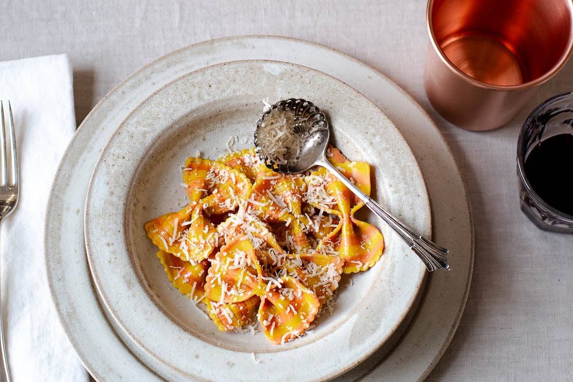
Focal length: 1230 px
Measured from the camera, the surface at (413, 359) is 77.4 cm away.
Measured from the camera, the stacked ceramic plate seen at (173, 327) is 75.2 cm away.
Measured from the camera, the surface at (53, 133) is 84.0 cm away.
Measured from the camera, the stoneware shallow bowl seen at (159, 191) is 81.5 cm away.
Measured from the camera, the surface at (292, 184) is 79.4 cm away.
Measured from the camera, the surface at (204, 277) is 77.8 cm away.
